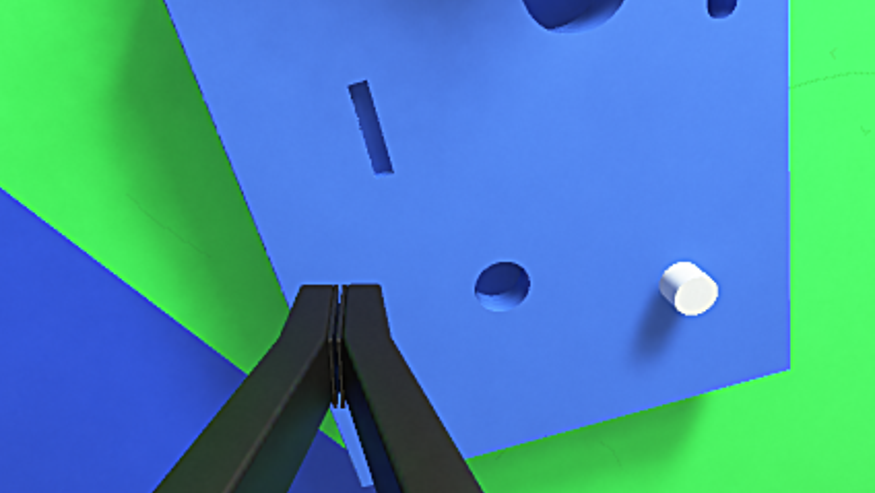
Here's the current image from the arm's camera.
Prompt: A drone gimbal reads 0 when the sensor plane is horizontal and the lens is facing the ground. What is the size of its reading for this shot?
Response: 26°.

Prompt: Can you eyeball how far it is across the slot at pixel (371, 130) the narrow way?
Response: 0.5 cm.

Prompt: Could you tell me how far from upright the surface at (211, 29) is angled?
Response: 90°.

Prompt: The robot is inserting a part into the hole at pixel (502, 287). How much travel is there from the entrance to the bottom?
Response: 0.9 cm.

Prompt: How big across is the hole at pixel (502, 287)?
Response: 1.5 cm.

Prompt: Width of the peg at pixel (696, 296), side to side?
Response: 1.1 cm.

